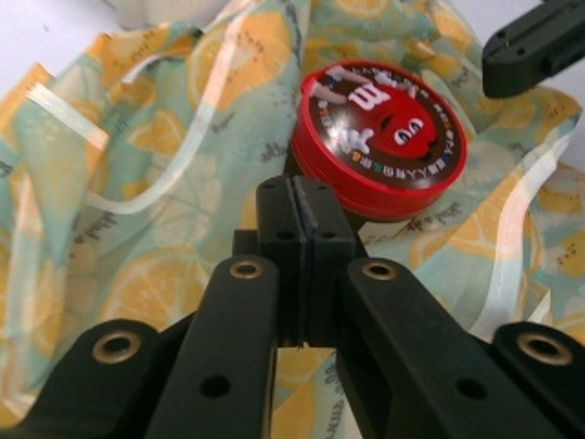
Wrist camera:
distance from camera to point (220, 53)?
1) 15.1 cm
2) 7.4 cm
1
Point (551, 291) and point (361, 341): which is further from the camera?
1) point (551, 291)
2) point (361, 341)
1
Along the viewing direction, how far away is point (406, 117)?
1) 24.2 cm
2) 14.7 cm
2
So how far away from us is point (542, 331) in this picture?
1) 6.5 cm
2) 0.6 cm
3) 1.4 cm
4) 3.0 cm
1
From point (542, 331), how far is point (220, 53)?
1) 9.0 cm
2) 13.7 cm
2
